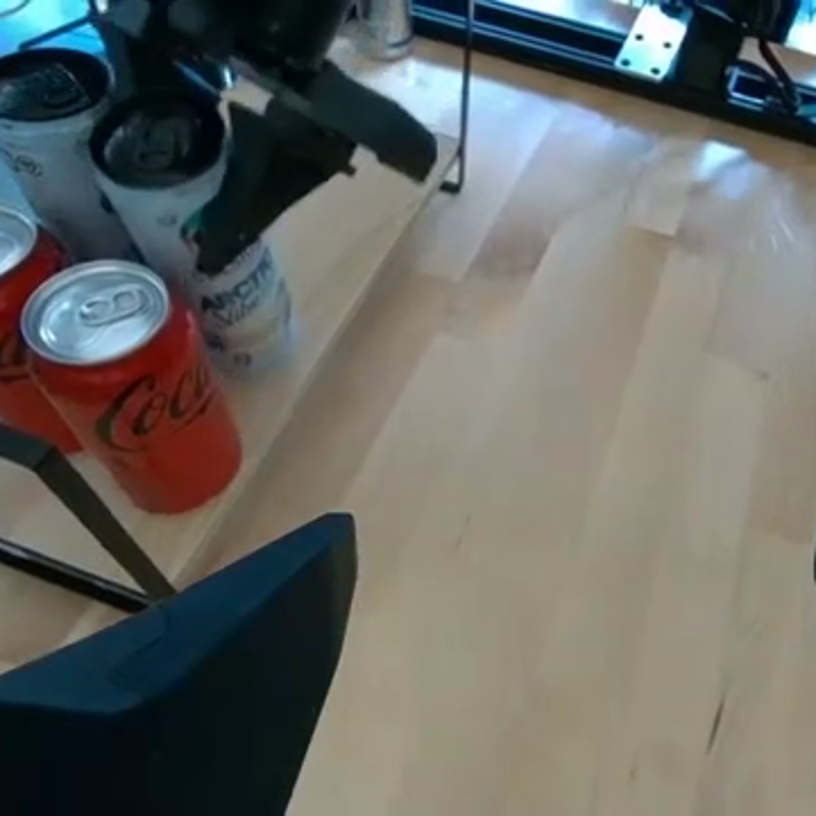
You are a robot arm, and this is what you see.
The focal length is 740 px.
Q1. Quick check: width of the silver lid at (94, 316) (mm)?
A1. Something like 55 mm.

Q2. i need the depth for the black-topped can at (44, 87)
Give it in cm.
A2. 31.8 cm.

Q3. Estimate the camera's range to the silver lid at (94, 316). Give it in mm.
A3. Estimated at 289 mm.

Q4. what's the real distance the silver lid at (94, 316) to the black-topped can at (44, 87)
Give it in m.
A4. Roughly 0.115 m.

